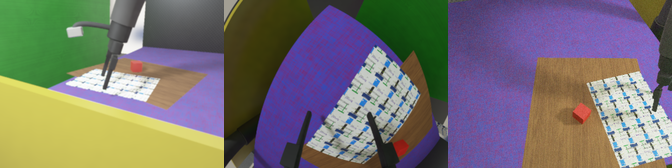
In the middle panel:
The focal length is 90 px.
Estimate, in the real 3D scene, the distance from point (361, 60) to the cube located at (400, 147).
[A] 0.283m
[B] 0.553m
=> A
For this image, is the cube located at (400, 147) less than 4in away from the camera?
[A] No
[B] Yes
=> A
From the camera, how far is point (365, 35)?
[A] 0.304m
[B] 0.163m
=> B
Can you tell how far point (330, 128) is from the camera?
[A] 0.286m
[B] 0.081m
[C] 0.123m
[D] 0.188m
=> D
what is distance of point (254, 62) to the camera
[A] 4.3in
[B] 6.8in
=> B
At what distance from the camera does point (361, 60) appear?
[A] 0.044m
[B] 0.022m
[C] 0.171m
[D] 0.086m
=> C
